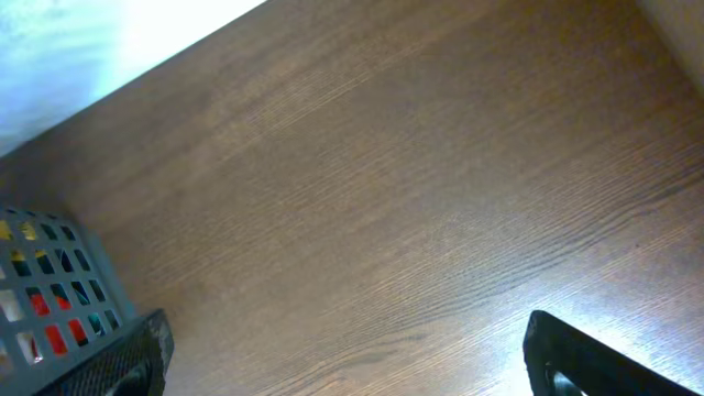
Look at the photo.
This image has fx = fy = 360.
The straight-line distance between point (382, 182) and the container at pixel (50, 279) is 33.1 cm.
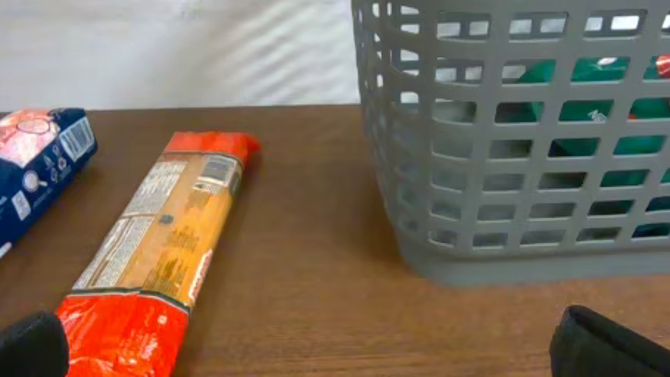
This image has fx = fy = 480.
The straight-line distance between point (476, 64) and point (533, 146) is 5.5 cm.
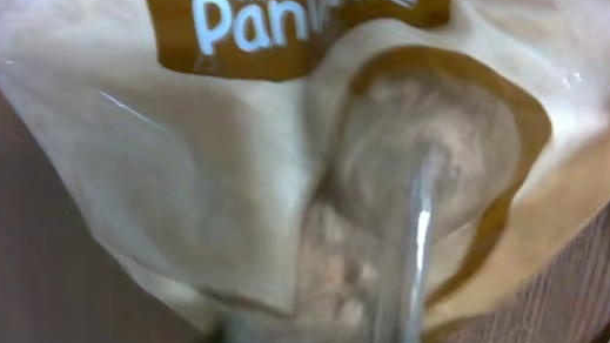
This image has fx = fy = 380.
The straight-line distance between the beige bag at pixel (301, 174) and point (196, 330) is 7.4 cm.
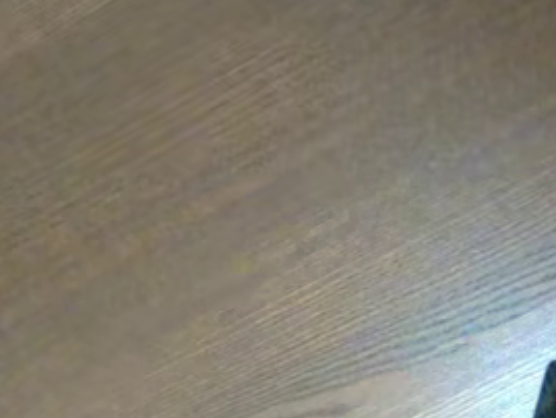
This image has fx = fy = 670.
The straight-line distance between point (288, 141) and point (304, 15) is 7.4 cm.
